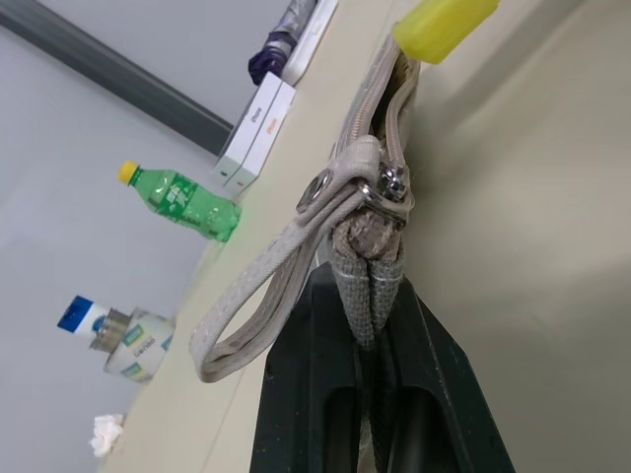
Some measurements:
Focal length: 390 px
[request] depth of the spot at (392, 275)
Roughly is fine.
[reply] 3 inches
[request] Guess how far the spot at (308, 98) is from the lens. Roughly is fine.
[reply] 20 inches
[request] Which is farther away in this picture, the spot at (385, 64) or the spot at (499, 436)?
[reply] the spot at (385, 64)
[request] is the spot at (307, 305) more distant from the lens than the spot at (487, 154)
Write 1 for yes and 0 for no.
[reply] 0
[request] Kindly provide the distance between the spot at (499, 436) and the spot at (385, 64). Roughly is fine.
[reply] 4 inches
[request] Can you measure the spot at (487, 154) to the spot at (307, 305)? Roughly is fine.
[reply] 4 inches
